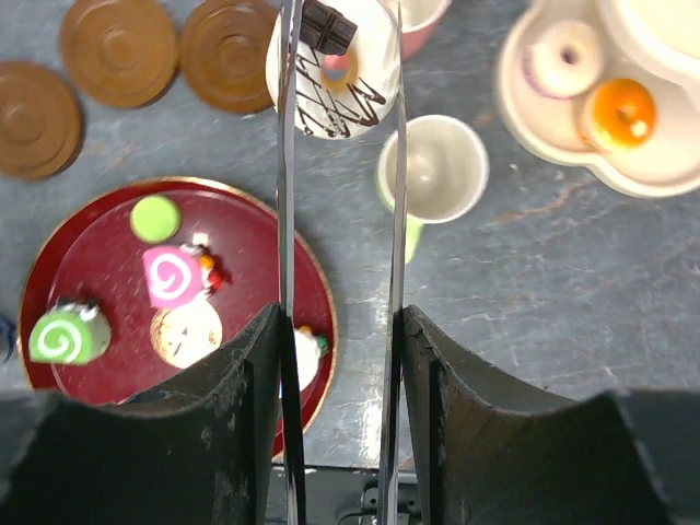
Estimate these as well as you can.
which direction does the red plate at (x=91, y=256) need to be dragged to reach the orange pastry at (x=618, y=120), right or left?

right

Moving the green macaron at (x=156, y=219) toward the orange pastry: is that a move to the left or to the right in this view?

right

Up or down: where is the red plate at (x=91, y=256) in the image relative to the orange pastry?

down

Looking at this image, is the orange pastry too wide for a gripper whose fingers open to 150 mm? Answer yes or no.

no

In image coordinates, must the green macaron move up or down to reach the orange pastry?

up

